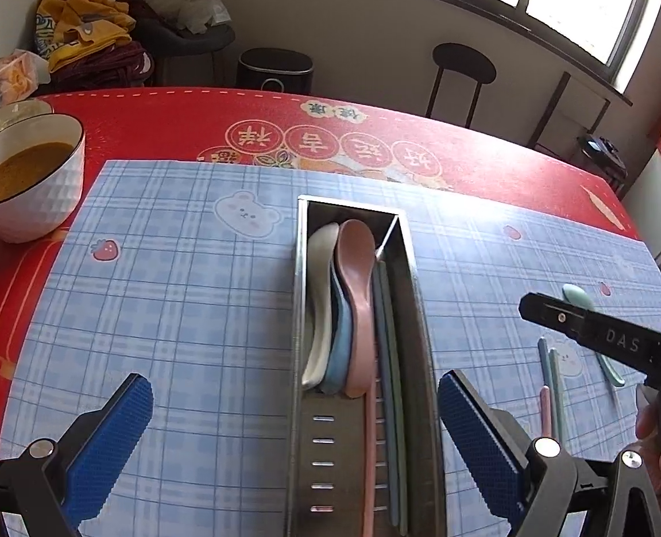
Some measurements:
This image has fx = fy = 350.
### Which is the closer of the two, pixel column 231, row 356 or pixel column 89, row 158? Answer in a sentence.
Between pixel column 231, row 356 and pixel column 89, row 158, the one more in the foreground is pixel column 231, row 356.

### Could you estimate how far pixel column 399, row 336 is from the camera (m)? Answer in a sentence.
The camera is separated from pixel column 399, row 336 by 0.264 m.

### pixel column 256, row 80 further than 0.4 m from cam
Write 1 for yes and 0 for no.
1

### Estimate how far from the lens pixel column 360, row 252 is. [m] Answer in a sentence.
Pixel column 360, row 252 appears at a camera distance of 0.296 m.

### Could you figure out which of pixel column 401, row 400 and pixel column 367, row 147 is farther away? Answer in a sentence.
Of pixel column 401, row 400 and pixel column 367, row 147, the camera is farther from pixel column 367, row 147.

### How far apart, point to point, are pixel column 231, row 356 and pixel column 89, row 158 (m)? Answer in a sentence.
In the real scene, pixel column 231, row 356 and pixel column 89, row 158 are separated by 0.302 m, point to point.

